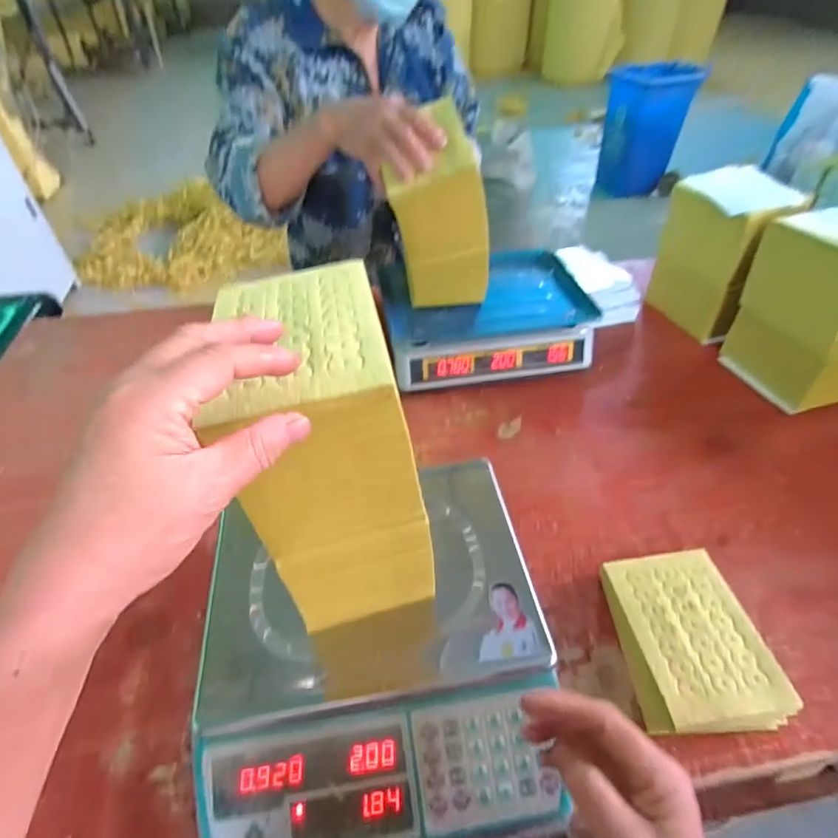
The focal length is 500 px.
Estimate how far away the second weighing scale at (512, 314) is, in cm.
84.4
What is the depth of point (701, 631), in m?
0.476
